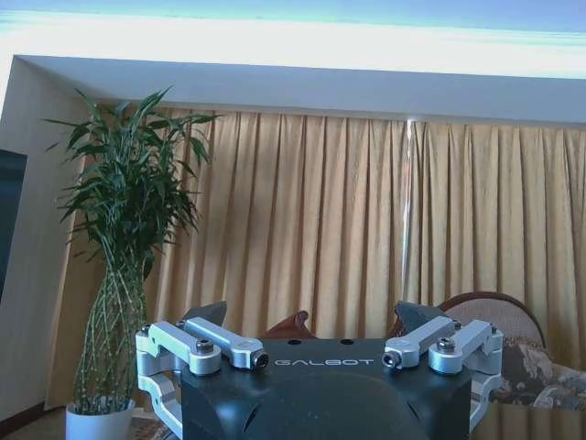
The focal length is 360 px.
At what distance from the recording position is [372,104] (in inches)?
97.48

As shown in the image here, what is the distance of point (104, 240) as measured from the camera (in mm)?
2010

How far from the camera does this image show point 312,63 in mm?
2038

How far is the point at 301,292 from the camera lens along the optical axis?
2.657m

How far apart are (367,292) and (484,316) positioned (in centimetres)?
88.4

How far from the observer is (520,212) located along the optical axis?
8.865 feet

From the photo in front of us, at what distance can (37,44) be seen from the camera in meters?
2.135

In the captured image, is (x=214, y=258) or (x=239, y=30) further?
(x=214, y=258)

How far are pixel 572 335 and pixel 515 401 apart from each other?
1275 mm

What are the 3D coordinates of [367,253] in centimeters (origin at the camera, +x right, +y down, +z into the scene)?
(54.1, 21.2, 268.2)

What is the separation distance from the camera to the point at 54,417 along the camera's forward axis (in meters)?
2.491

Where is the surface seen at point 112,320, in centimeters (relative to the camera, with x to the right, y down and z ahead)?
(-98.8, 51.7, 194.0)

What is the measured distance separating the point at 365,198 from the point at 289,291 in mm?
899

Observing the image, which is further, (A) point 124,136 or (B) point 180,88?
(B) point 180,88

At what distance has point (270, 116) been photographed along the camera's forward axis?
2.869 metres

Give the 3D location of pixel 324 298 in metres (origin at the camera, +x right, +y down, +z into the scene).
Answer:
(0.217, 0.534, 2.627)

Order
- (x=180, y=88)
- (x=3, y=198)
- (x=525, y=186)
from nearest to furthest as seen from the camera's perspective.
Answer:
(x=3, y=198) < (x=180, y=88) < (x=525, y=186)

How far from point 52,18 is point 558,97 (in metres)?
3.088

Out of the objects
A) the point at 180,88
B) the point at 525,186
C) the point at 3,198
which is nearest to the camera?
the point at 3,198

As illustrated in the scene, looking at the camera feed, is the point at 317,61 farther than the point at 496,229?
No

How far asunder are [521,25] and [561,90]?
0.477m

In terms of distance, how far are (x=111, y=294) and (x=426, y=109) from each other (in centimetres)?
231.0

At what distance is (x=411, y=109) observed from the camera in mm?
2502
